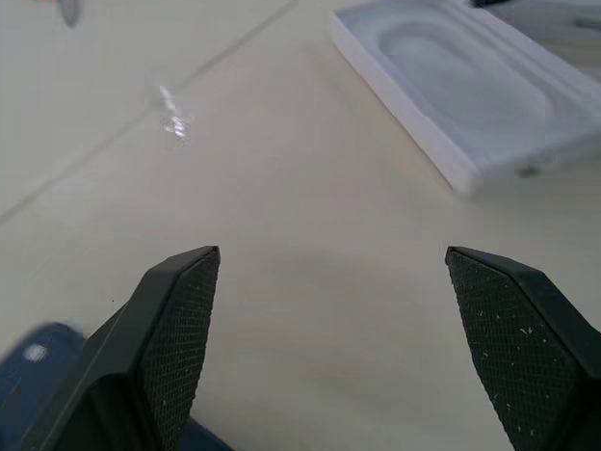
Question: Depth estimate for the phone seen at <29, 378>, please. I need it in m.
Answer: 0.139 meters

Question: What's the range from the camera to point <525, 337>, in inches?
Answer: 2.7 inches

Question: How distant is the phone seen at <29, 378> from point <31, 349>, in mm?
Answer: 13 millimeters

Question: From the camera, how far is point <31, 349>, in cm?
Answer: 14.7 centimeters

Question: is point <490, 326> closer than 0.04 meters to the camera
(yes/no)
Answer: No

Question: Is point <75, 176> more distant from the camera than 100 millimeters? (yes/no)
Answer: Yes

